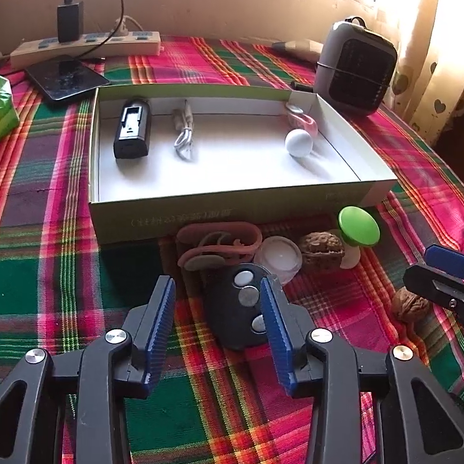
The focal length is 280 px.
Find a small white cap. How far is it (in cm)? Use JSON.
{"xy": [281, 258], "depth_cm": 15.5}
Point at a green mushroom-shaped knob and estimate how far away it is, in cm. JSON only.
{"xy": [358, 228], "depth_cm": 16.4}
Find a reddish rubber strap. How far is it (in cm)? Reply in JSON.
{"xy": [218, 242], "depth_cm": 15.9}
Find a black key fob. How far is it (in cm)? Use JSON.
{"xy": [240, 312], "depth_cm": 13.0}
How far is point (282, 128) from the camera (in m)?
0.281
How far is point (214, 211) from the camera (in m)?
0.160
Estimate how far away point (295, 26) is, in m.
0.546
